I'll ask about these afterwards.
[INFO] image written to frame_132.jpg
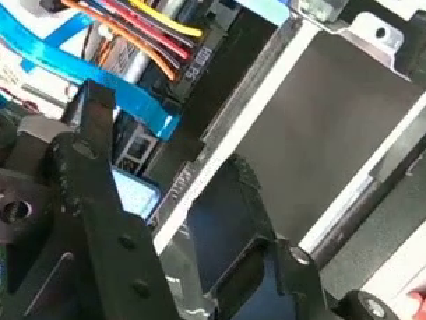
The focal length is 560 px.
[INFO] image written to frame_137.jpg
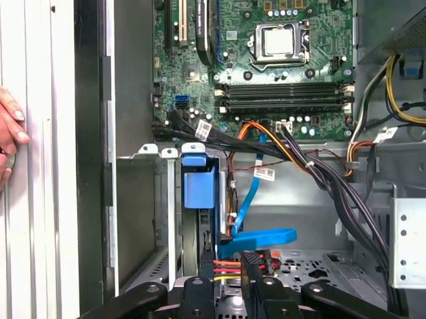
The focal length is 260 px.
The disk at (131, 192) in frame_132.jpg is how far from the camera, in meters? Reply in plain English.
In camera coordinates, the disk at (131, 192) in frame_132.jpg has a depth of 0.187 m.

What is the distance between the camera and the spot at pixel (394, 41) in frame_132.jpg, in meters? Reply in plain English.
Relative to the camera, the spot at pixel (394, 41) in frame_132.jpg sits at a depth of 0.178 m.

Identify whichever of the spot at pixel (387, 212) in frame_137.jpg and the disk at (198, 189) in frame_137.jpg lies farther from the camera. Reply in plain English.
In terms of distance to the camera, between the spot at pixel (387, 212) in frame_137.jpg and the disk at (198, 189) in frame_137.jpg the larger belongs to the spot at pixel (387, 212) in frame_137.jpg.

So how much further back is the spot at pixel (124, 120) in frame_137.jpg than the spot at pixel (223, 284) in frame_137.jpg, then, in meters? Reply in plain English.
Along the depth axis, the spot at pixel (124, 120) in frame_137.jpg lies beyond the spot at pixel (223, 284) in frame_137.jpg by 0.037 m.

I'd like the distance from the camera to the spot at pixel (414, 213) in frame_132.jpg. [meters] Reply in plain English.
From the look of it, the spot at pixel (414, 213) in frame_132.jpg is 0.189 m from the camera.

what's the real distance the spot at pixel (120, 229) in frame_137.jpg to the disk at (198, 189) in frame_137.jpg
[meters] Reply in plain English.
A string stretched from the spot at pixel (120, 229) in frame_137.jpg to the disk at (198, 189) in frame_137.jpg would measure 0.097 m.

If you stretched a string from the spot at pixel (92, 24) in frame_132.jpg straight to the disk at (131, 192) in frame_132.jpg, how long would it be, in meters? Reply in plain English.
The distance of the spot at pixel (92, 24) in frame_132.jpg from the disk at (131, 192) in frame_132.jpg is about 0.115 m.

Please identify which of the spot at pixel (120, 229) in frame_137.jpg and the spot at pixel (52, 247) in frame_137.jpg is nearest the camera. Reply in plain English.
In the comparison between the spot at pixel (120, 229) in frame_137.jpg and the spot at pixel (52, 247) in frame_137.jpg, the closer to the camera is the spot at pixel (120, 229) in frame_137.jpg.

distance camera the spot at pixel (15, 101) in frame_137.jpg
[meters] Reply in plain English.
Seen from the camera, the spot at pixel (15, 101) in frame_137.jpg lies at a depth of 0.383 m.

